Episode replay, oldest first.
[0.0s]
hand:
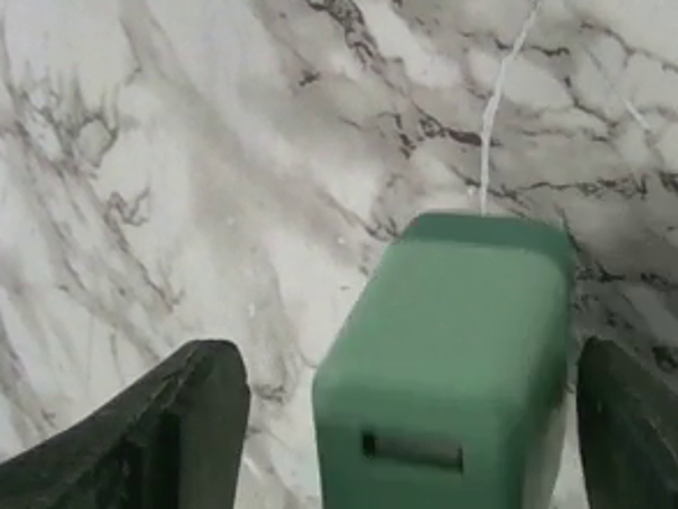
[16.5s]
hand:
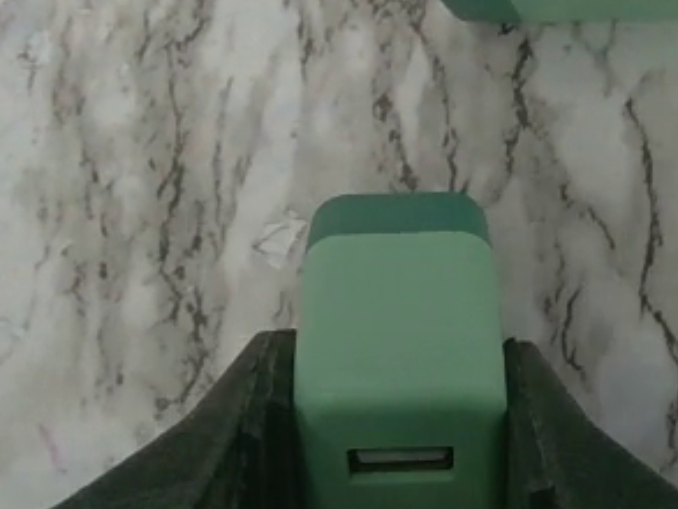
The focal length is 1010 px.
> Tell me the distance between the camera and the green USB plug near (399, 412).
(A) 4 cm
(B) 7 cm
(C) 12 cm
C
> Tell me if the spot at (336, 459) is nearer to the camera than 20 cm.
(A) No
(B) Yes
B
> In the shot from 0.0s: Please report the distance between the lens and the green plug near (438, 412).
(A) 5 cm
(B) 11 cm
B
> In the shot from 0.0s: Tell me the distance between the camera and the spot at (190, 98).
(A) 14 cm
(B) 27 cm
B
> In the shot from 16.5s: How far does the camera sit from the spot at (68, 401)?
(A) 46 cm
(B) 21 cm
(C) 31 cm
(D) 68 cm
B
